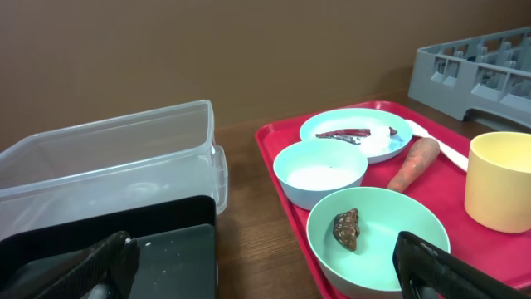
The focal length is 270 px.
Is it true that the pale-green bowl at <360, 273> is anywhere but the right half of the image?
Answer: No
To get the pale-green bowl at <360, 273> out of the picture by the longest sideways route, do I slide it right or left?
Answer: Left
Which half of the picture would contain the orange carrot, left or right, after a flip that keeps the left and right edges where they are?
Answer: Right
